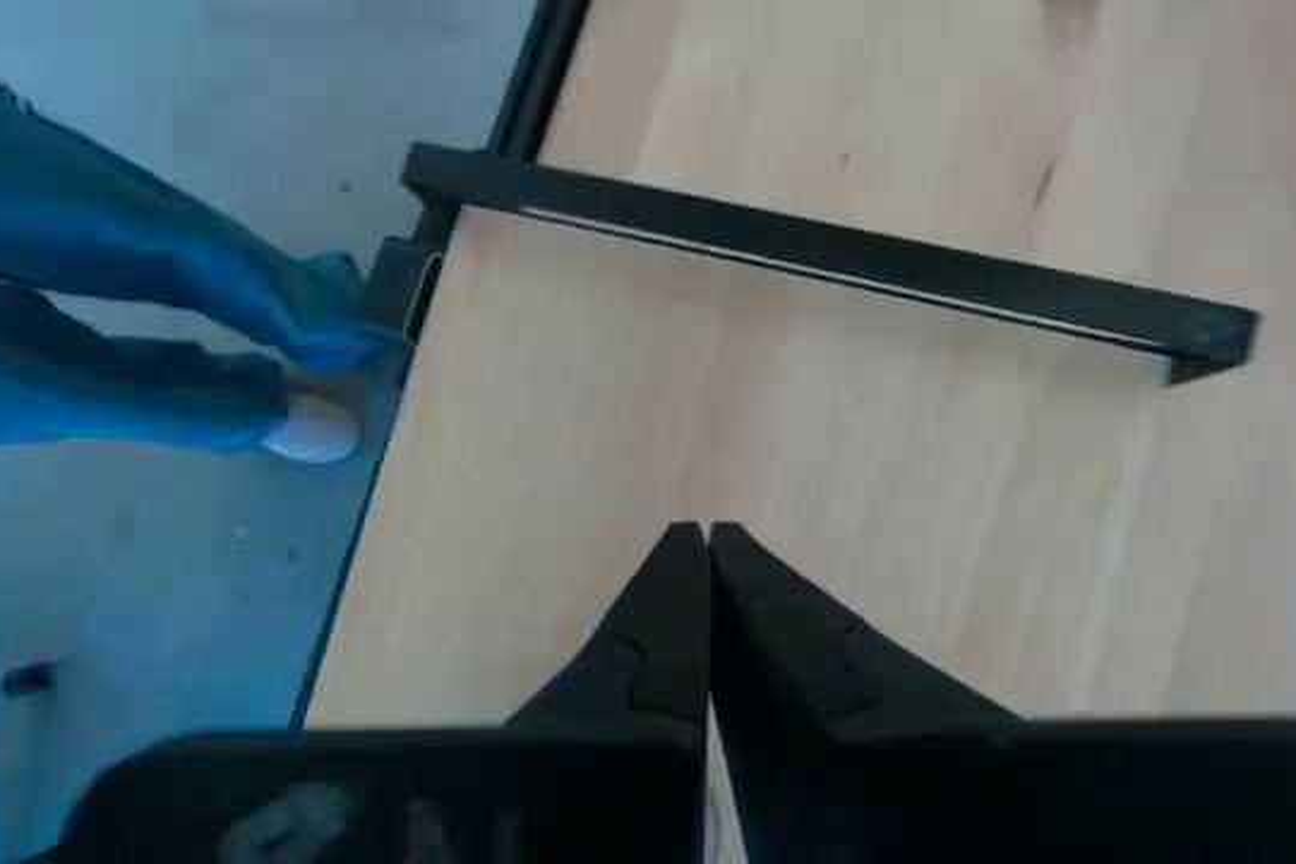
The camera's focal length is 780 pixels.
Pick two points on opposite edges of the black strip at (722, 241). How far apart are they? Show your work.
True size ≈ 19.9 cm
Edge pixels: (403, 174), (1249, 352)
Size in the image = sqrt((1249 - 403)^2 + (352 - 174)^2) = 865 px
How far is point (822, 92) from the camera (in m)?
0.370
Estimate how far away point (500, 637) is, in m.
0.215
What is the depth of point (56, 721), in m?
1.292
